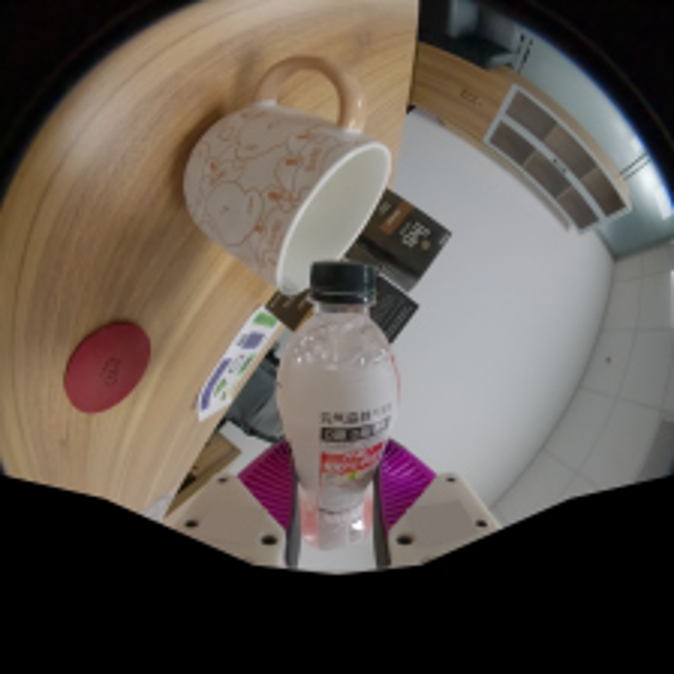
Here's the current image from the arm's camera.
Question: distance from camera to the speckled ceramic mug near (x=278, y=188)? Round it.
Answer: The speckled ceramic mug near (x=278, y=188) sits about 8 centimetres away.

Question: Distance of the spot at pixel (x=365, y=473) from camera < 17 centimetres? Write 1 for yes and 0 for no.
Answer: 1

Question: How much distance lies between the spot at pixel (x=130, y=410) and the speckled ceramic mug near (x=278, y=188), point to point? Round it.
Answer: Estimated: 25 centimetres.

